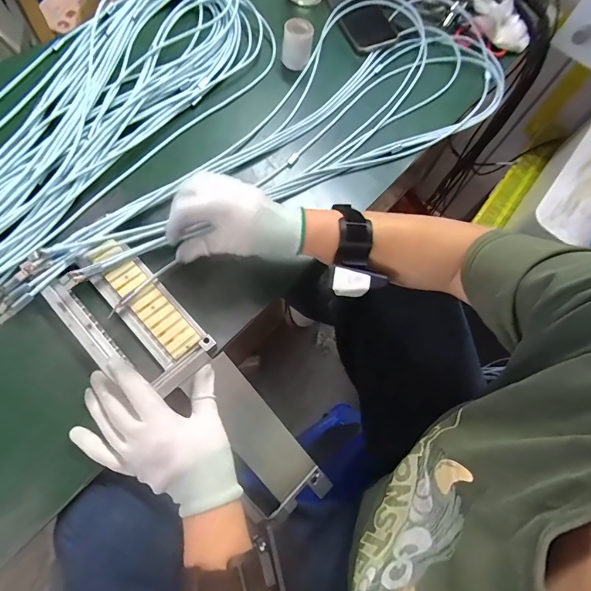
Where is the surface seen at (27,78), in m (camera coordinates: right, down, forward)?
(-0.368, -0.297, 0.500)

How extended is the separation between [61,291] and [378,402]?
422 mm

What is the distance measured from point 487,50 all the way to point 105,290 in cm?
71.9

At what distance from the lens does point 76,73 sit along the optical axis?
0.494 meters

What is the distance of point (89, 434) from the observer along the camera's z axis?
34.1 centimetres

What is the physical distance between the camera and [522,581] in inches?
7.25

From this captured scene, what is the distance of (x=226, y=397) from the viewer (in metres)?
0.385

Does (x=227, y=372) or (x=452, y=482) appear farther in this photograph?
(x=227, y=372)

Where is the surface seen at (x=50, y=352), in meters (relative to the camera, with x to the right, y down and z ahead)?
(-0.248, 0.058, 0.369)

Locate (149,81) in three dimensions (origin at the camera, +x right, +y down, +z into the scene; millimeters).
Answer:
(-204, -297, 507)

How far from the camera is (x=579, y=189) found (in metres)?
0.644

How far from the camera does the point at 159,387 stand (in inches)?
14.06

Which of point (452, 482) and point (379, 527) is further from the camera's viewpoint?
point (379, 527)

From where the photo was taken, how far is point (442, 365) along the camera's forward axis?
1.616 feet

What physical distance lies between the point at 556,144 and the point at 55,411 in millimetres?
1124

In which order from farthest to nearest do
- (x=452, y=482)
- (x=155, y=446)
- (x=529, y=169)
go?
(x=529, y=169)
(x=155, y=446)
(x=452, y=482)

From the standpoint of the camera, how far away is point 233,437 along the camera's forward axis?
0.384m

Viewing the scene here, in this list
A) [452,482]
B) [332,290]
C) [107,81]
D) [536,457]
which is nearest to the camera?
[536,457]

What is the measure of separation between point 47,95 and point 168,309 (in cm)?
35.1

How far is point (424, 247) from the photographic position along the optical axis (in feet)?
1.293

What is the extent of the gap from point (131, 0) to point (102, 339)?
0.528 meters

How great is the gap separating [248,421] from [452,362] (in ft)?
0.926

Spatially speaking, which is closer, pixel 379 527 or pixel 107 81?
pixel 379 527
